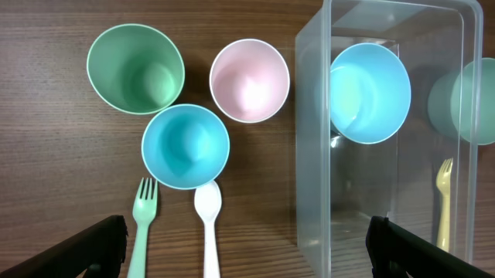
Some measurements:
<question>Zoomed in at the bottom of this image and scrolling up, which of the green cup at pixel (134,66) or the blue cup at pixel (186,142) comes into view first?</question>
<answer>the blue cup</answer>
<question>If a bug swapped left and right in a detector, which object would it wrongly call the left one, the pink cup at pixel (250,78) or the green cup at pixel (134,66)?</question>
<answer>the pink cup</answer>
